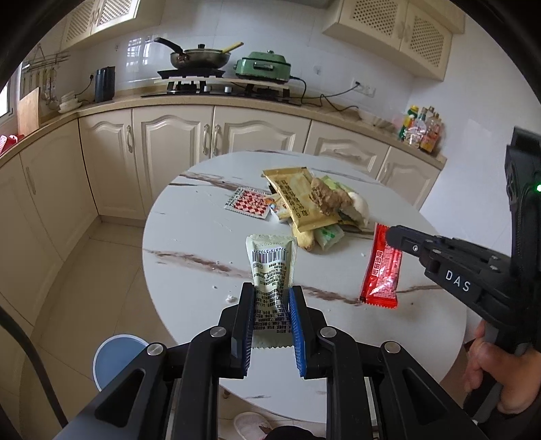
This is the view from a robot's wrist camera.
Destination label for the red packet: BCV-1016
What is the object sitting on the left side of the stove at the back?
It is a dark wok with a handle.
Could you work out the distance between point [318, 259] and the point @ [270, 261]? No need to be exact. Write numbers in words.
eighteen centimetres
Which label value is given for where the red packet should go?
BCV-1016
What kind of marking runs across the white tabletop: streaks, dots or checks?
Streaks
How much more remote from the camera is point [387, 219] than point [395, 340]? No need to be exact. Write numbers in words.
twenty-one centimetres
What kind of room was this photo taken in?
It was taken in a kitchen.
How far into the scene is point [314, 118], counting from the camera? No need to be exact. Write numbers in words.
eighty centimetres
